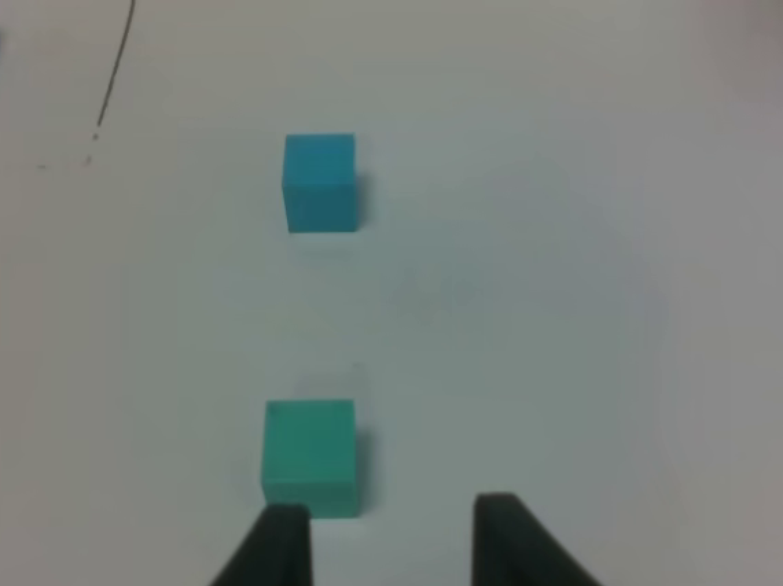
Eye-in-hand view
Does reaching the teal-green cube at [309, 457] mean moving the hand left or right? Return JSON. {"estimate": "left"}
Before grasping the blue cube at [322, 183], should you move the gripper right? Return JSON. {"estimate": false}
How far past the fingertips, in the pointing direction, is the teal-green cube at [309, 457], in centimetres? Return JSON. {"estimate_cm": 20.7}
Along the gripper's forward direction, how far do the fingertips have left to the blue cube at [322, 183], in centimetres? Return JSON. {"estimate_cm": 35.0}
